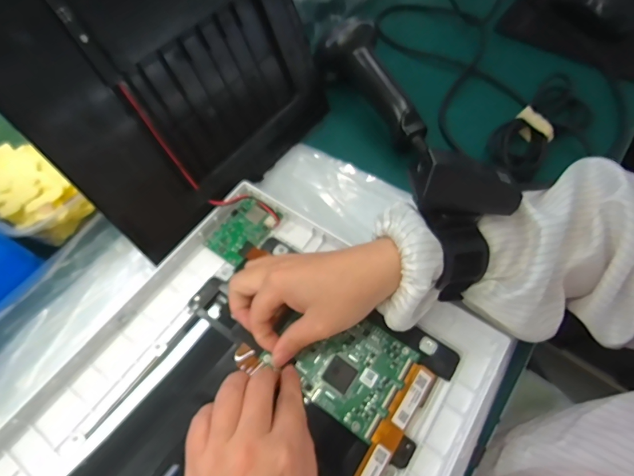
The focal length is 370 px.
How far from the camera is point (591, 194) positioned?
0.260 metres

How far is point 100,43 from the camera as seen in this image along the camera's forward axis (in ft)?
0.768

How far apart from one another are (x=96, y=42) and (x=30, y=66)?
0.041 meters

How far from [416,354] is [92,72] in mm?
288

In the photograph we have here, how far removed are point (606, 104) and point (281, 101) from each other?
35.8 centimetres

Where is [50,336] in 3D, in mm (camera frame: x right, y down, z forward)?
(-207, 76, 286)

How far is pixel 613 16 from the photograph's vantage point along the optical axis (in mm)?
432

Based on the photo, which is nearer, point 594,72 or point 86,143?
point 86,143

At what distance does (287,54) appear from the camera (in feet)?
1.130

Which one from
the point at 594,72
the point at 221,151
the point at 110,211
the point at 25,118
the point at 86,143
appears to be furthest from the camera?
the point at 594,72

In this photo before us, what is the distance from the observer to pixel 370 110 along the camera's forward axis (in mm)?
395

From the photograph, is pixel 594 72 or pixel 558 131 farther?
pixel 594 72

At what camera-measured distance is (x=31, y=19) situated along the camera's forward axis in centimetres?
20.6

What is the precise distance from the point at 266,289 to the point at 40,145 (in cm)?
16.3

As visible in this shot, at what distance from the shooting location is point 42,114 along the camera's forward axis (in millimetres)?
218

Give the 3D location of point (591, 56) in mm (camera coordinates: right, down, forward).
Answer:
(323, -213, 433)

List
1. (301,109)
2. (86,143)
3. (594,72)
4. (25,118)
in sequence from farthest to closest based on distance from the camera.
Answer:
(594,72) > (301,109) > (86,143) > (25,118)

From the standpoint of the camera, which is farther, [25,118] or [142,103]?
[142,103]

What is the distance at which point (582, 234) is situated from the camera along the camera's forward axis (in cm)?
25.2

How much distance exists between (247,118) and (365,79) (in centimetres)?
13.8

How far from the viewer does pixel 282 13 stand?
0.331 meters

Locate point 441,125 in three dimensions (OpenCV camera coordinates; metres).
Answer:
(0.139, -0.126, 0.411)

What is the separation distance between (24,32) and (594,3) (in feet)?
1.857
